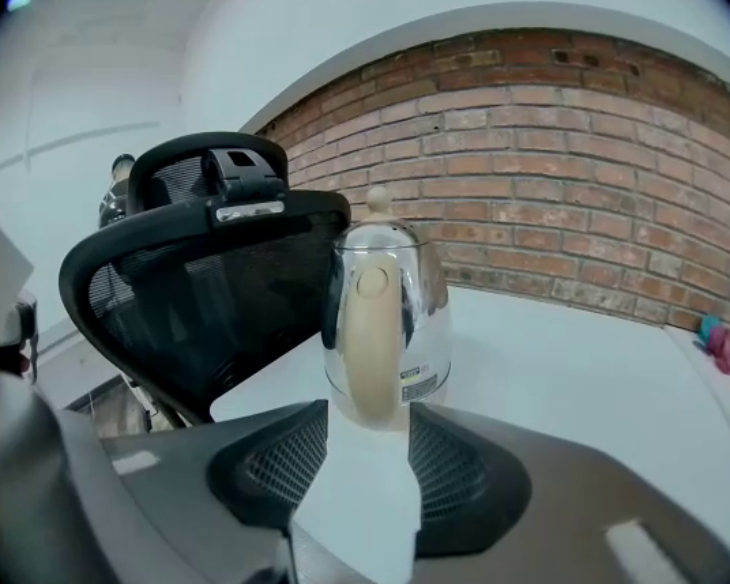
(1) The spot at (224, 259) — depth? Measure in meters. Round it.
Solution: Approximately 0.28 meters.
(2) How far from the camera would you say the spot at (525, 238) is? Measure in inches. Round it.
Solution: Approximately 17 inches.
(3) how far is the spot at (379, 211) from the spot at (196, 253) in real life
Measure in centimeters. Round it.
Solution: Approximately 25 centimeters.
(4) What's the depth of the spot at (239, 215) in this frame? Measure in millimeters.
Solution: Approximately 227 millimeters.
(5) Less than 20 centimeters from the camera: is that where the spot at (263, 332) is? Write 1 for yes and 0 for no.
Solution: 0
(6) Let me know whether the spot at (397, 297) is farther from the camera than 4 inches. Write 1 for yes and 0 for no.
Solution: 1
